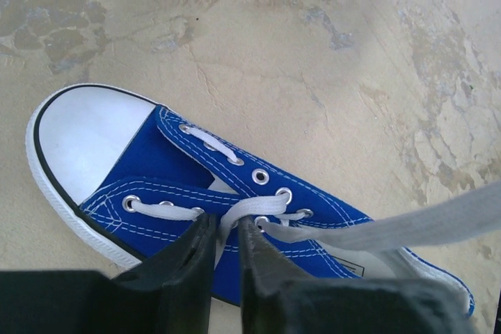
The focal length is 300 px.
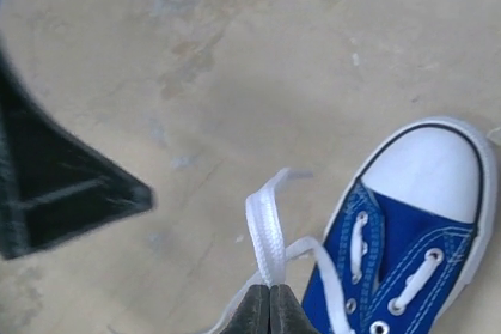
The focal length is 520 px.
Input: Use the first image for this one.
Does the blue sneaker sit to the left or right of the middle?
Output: Left
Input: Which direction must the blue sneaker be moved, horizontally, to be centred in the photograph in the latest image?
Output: Left
